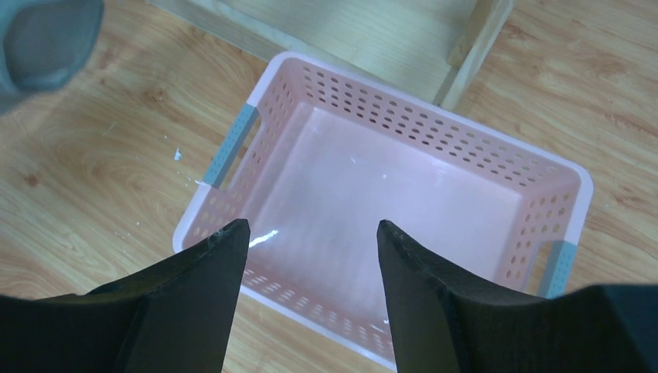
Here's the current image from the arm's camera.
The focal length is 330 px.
- Which is the more faraway one, the surface at x=524, y=280 or the surface at x=48, y=208? Answer in a sentence.
- Looking at the surface at x=524, y=280 and the surface at x=48, y=208, the one further back is the surface at x=48, y=208.
- What is the true 3D distance from the surface at x=41, y=113 to the surface at x=623, y=181? Round it. Answer in a sentence.
- The estimated distance from the surface at x=623, y=181 to the surface at x=41, y=113 is 67 cm.
- What's the as-the-crow-flies distance from the surface at x=524, y=280 to the surface at x=483, y=169? Round it. Answer in a sentence.
- The real-world distance between the surface at x=524, y=280 and the surface at x=483, y=169 is approximately 11 cm.
- Depth ordering question: the surface at x=182, y=108 in front of the surface at x=483, y=169 relative to the camera?
- No
- Estimate the distance from the camera to the surface at x=623, y=181. Round it. Answer in a sentence.
- The scene depth at the surface at x=623, y=181 is 35 cm.
- Distance from camera: which is greater, the surface at x=540, y=189 or the surface at x=41, y=113? Answer in a sentence.
- Measured from the camera, the farther of the surface at x=540, y=189 and the surface at x=41, y=113 is the surface at x=41, y=113.
- Let me check the distance from the surface at x=540, y=189 to the surface at x=182, y=108. Round it. Answer in a sentence.
- The 3D distance between the surface at x=540, y=189 and the surface at x=182, y=108 comes to 40 cm.
